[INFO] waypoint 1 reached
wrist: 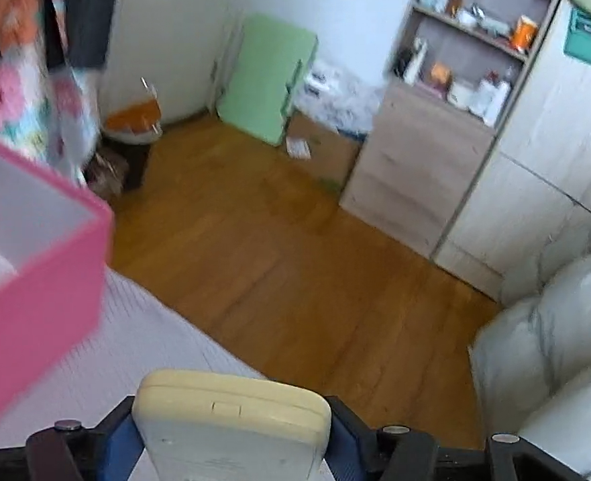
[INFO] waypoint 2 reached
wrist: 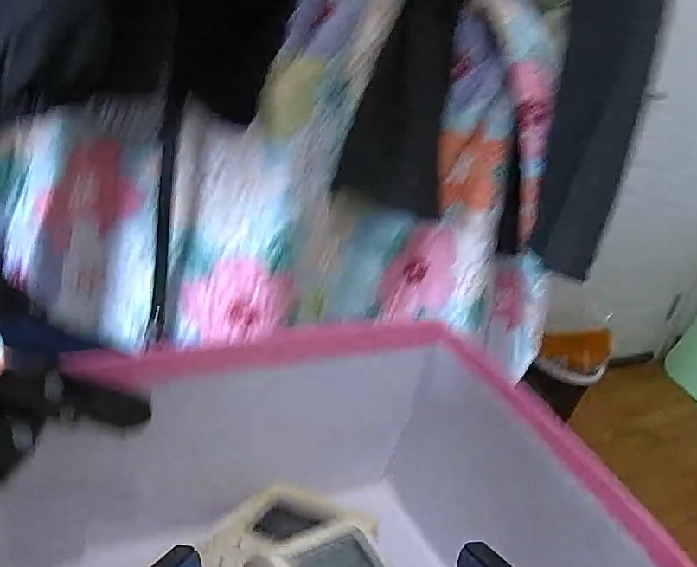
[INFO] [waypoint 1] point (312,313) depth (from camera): 1.6 m
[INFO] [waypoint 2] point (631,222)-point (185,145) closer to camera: point (185,145)
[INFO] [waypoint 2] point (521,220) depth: 1.1 m
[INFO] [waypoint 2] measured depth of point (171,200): 0.8 m
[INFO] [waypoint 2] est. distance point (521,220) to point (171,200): 0.6 m
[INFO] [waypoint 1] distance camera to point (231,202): 1.9 m
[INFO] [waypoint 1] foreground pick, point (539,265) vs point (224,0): point (539,265)
